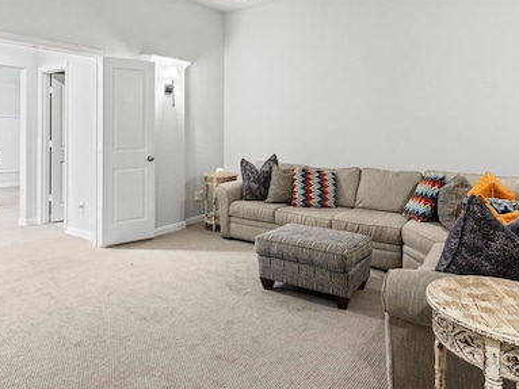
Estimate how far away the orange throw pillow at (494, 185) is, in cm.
322.9
